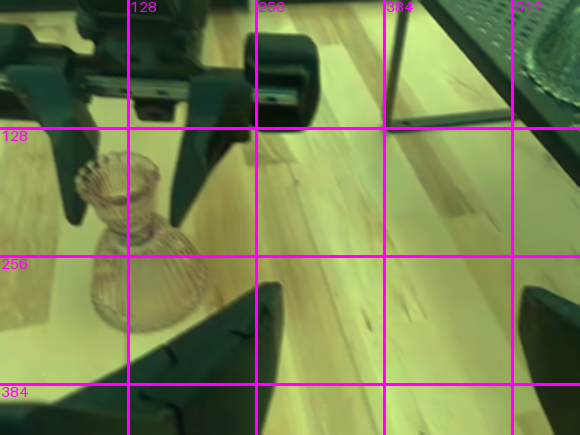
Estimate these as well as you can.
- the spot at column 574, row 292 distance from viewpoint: 32.2 centimetres.
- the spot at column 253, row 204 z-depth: 37.9 centimetres.
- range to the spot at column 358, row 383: 28.1 centimetres.
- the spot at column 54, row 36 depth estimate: 54.0 centimetres.
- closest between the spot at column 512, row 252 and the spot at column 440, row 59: The spot at column 512, row 252.
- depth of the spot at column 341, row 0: 62.7 centimetres.
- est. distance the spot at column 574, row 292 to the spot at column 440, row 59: 31.2 centimetres.
